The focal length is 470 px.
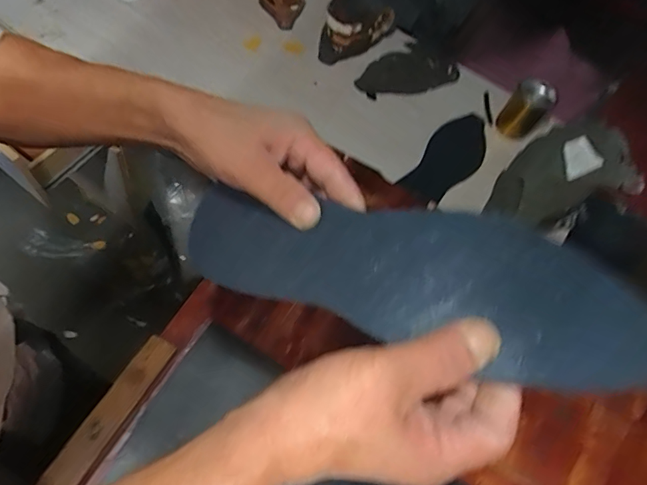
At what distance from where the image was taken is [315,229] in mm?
328

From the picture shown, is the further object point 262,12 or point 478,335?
point 262,12

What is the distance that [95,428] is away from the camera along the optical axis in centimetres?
43.3

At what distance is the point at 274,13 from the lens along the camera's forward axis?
1004 millimetres

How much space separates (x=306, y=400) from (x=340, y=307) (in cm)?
7.7

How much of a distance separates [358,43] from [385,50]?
6.5 centimetres

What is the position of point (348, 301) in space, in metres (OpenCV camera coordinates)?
(0.015, 0.037, 0.294)

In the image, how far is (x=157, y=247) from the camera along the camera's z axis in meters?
1.444

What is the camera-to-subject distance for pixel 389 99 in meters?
0.938

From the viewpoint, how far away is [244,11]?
1009 millimetres

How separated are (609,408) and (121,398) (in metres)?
0.525

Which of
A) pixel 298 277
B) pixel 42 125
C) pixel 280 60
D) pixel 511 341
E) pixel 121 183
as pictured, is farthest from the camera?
pixel 121 183

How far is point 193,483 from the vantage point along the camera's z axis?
8.74 inches

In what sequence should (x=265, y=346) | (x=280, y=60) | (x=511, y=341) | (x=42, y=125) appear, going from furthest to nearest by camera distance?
(x=280, y=60) > (x=265, y=346) > (x=42, y=125) > (x=511, y=341)

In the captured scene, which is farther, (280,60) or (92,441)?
(280,60)

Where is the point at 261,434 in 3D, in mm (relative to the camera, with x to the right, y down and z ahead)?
(-31, 95, 228)

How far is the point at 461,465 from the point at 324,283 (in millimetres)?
129

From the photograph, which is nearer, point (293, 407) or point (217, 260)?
point (293, 407)

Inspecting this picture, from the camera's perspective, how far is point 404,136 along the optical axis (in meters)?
0.925

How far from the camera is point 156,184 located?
44.96 inches

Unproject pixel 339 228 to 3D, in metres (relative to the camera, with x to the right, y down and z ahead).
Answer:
(0.010, -0.010, 0.323)

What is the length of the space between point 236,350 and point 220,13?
2.572 ft

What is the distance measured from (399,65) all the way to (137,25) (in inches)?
22.01
